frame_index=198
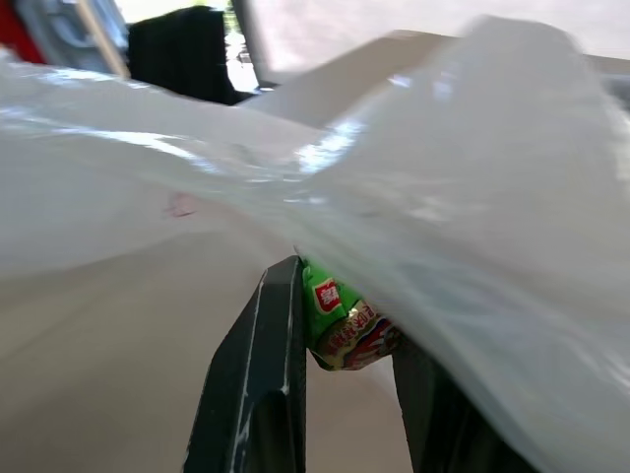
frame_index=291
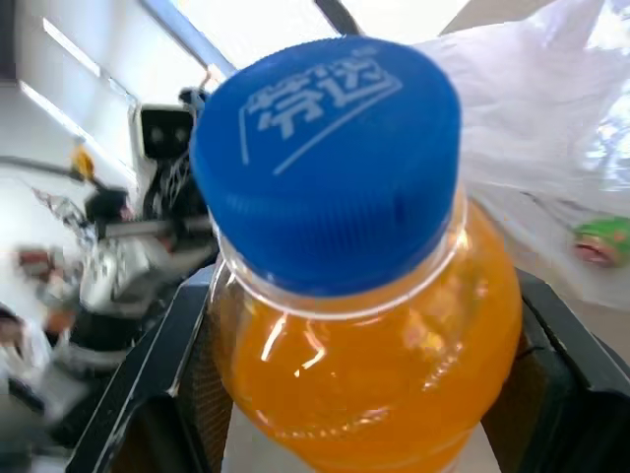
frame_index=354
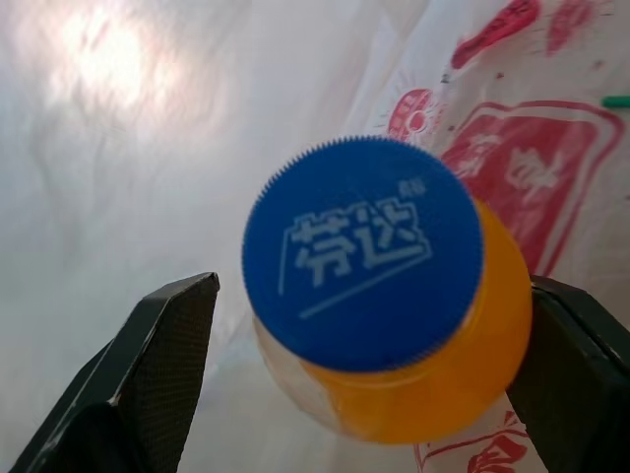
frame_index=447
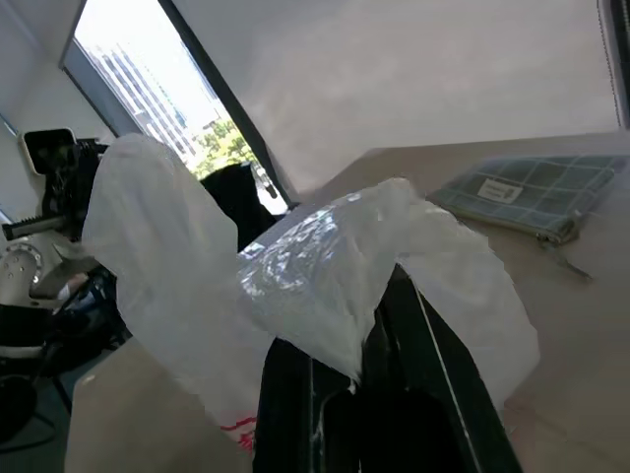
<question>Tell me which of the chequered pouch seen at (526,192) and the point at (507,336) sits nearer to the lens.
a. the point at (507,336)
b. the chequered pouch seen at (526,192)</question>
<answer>a</answer>
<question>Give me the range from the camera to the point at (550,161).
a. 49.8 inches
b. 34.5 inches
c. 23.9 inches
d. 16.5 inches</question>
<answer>d</answer>
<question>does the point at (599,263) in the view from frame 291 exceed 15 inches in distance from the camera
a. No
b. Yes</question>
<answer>a</answer>
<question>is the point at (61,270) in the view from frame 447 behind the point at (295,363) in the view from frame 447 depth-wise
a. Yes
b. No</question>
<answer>a</answer>
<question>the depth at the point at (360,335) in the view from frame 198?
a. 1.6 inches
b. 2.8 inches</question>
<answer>b</answer>
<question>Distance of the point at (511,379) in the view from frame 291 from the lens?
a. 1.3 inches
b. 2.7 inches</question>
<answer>b</answer>
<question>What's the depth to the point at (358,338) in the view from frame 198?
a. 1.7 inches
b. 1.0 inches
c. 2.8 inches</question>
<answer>c</answer>
